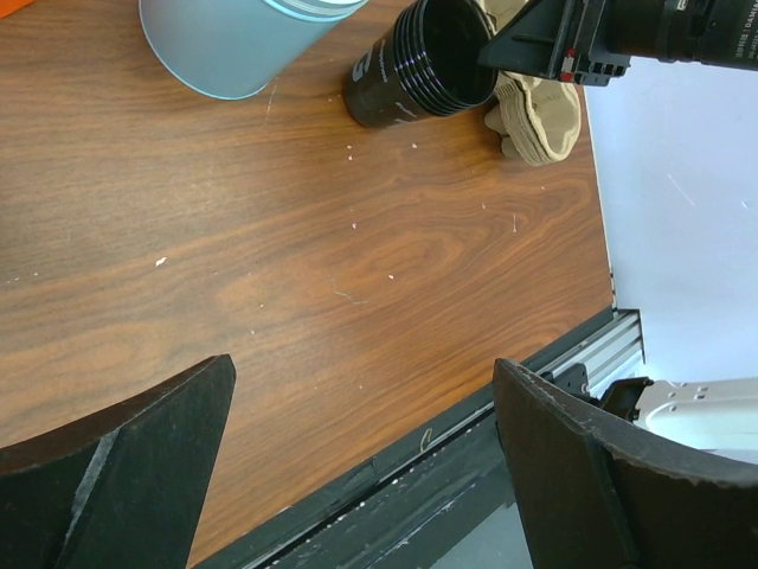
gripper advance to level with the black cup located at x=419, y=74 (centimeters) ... 27
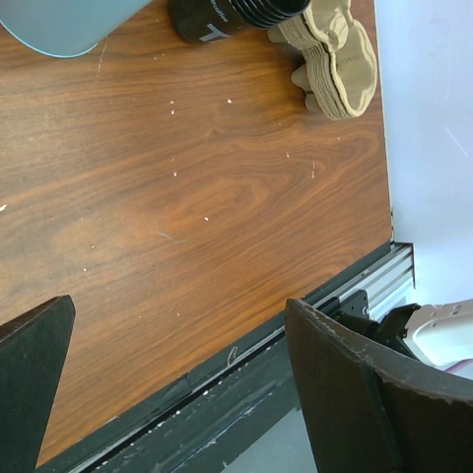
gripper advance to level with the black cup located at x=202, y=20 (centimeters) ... 31
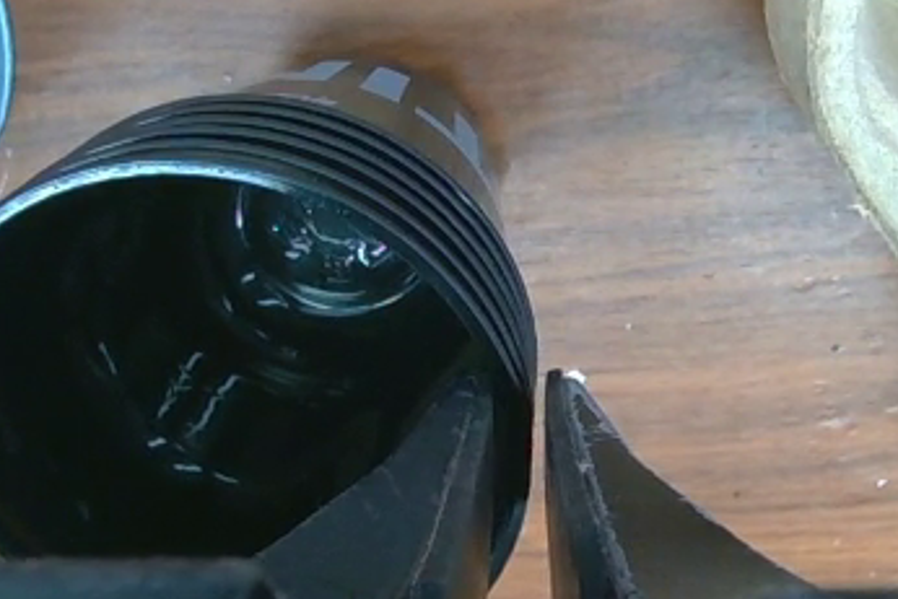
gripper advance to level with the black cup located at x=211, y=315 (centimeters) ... 5
